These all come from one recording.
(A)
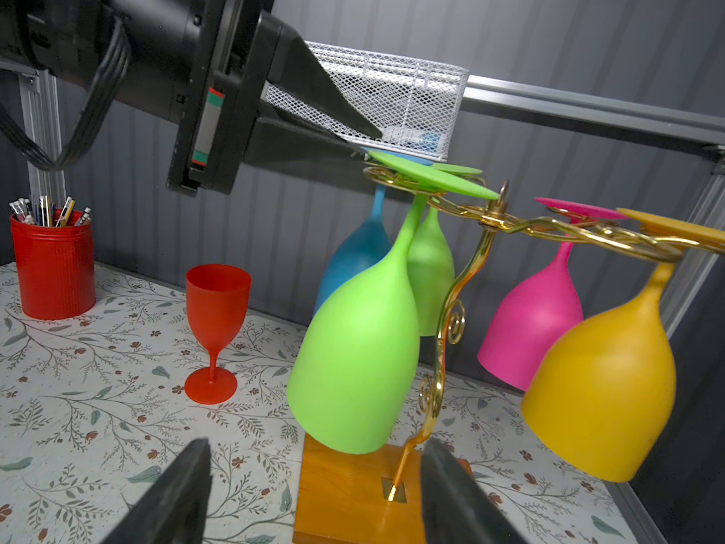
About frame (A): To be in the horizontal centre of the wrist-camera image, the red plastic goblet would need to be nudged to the right.
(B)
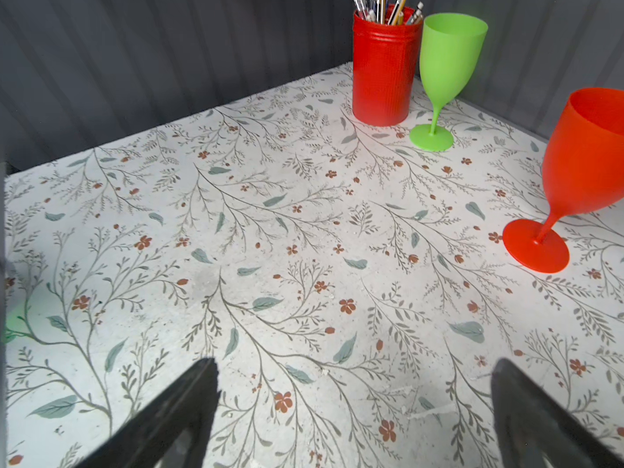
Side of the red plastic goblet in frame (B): right.
